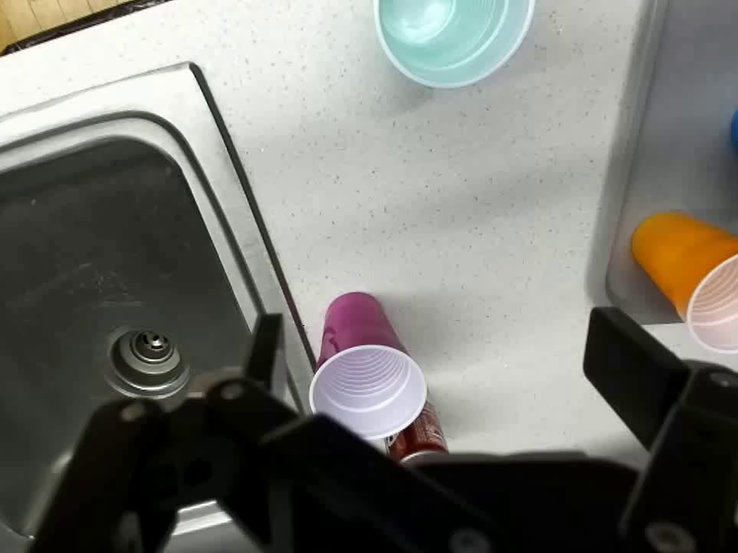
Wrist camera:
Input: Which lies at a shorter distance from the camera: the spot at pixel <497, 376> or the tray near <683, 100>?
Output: the tray near <683, 100>
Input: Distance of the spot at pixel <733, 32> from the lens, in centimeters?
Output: 46.3 centimeters
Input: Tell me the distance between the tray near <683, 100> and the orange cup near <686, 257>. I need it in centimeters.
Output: 13.3 centimeters
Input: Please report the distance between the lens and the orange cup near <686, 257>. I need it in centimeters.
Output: 46.3 centimeters
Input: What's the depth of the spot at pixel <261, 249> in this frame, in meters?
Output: 0.499 meters
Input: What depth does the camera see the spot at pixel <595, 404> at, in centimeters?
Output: 63.3 centimeters
